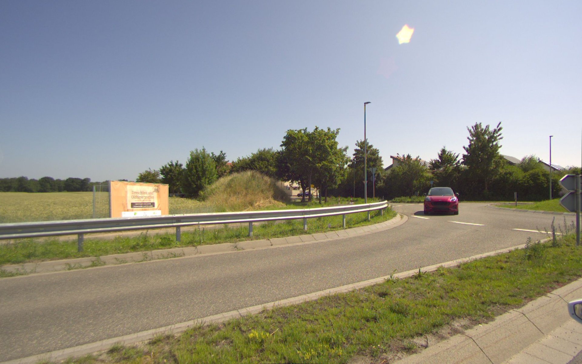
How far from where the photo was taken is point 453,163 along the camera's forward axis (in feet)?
149

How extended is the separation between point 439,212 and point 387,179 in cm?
3888

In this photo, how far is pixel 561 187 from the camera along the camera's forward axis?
6.82 m

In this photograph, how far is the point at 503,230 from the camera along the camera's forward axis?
385 inches

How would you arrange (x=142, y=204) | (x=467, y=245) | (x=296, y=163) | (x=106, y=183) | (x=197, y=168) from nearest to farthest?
(x=467, y=245) < (x=142, y=204) < (x=106, y=183) < (x=296, y=163) < (x=197, y=168)

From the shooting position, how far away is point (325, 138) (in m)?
29.4

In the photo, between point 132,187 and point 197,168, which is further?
point 197,168

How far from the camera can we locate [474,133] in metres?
44.0

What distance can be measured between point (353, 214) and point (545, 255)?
9999 mm

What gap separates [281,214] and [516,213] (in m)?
12.5

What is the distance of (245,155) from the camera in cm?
5873

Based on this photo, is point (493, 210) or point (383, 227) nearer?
point (383, 227)

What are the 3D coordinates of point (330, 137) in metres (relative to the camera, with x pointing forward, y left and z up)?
(34.16, -4.31, 5.17)

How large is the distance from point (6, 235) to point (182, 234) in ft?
13.7

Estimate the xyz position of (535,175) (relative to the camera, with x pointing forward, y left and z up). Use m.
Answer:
(42.02, -34.15, 1.24)

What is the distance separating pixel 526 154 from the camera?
4732 centimetres

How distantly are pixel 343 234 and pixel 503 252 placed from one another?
181 inches

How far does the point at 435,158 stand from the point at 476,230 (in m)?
39.5

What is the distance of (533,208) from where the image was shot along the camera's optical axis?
16.9 m

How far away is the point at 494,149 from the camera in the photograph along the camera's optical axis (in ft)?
136

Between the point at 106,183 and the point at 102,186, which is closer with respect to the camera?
the point at 102,186

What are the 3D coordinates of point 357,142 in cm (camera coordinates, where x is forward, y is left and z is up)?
(5841, -1253, 790)

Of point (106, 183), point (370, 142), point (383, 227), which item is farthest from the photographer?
point (370, 142)
